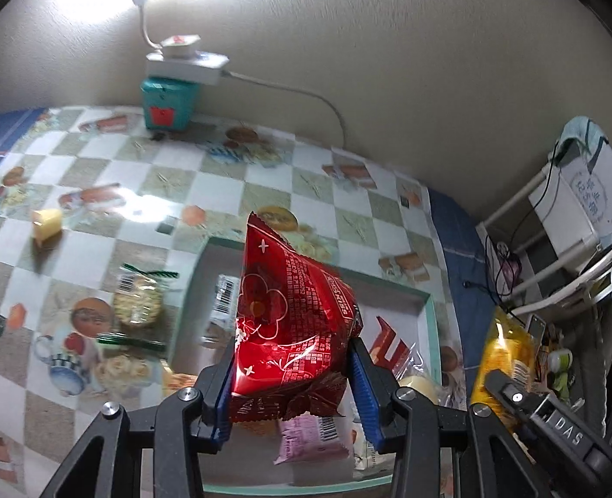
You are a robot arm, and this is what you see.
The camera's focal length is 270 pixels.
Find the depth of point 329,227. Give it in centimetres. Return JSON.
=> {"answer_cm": 35.4}
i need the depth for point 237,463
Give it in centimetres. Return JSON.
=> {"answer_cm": 16.9}
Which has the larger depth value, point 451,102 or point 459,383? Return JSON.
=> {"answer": "point 451,102"}
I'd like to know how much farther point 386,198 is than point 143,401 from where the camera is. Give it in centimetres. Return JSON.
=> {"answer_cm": 27.4}
